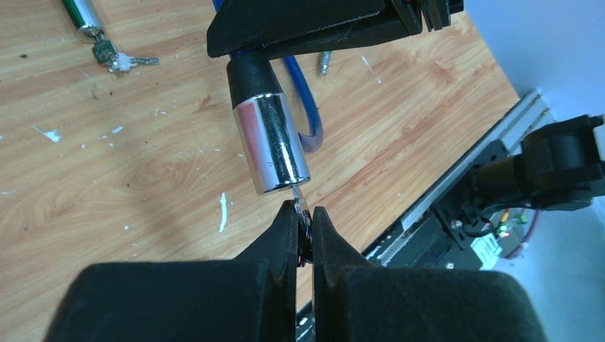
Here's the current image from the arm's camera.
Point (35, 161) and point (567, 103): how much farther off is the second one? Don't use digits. three hundred fifty-two millimetres
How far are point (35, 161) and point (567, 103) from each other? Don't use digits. seven hundred seventy-three millimetres
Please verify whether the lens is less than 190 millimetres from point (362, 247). no
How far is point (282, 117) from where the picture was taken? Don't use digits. one hundred twenty-four millimetres
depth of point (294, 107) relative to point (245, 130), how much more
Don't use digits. two hundred one millimetres
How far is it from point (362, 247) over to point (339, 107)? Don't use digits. one hundred fifty-seven millimetres
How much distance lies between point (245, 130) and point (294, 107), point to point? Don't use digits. two hundred eight millimetres
